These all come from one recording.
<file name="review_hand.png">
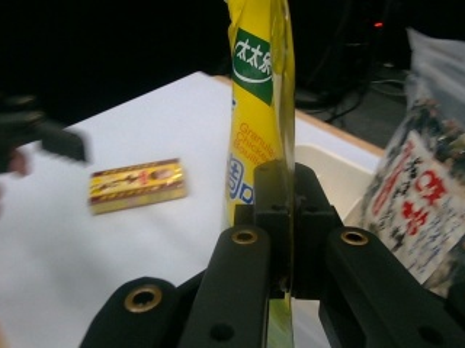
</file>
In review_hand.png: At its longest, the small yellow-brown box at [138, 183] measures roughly 4.8 in.
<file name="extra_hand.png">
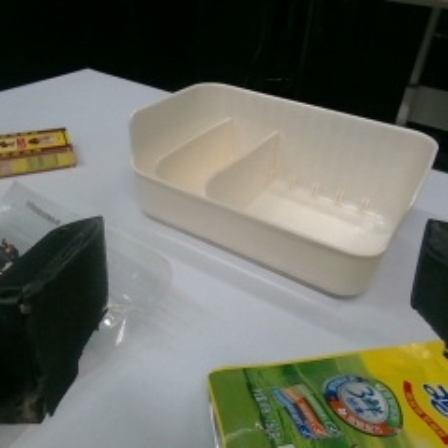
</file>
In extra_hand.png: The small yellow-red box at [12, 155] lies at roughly 16.5 in from the camera.
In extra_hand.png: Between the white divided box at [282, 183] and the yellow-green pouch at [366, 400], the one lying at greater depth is the white divided box.
